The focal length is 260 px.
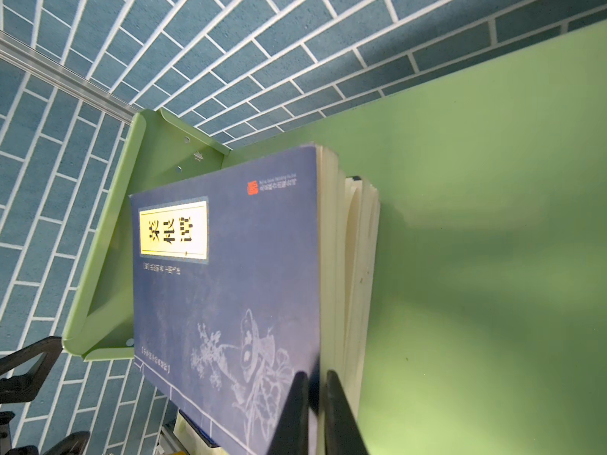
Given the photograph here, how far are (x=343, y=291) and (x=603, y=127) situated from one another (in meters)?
0.12

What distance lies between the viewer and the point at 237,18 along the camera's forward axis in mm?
367

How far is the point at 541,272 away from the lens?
95 millimetres

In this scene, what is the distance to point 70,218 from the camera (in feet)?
1.93

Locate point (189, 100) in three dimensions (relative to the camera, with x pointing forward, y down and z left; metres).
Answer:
(0.572, -0.253, 0.243)

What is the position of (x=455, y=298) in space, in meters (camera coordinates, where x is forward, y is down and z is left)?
(0.111, 0.030, -0.068)

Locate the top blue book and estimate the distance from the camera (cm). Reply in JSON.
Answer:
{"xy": [225, 283], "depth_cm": 13.1}

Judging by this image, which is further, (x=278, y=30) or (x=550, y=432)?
(x=278, y=30)

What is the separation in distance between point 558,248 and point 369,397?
0.10 metres

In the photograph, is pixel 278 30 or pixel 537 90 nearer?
pixel 537 90

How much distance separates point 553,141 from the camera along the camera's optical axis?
4.11 inches

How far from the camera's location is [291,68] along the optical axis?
0.42 meters

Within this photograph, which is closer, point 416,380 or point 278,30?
point 416,380

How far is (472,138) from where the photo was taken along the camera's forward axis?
4.95 inches

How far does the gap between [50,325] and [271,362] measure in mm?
706

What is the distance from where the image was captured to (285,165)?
0.342 feet

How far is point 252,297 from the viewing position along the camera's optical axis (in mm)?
117
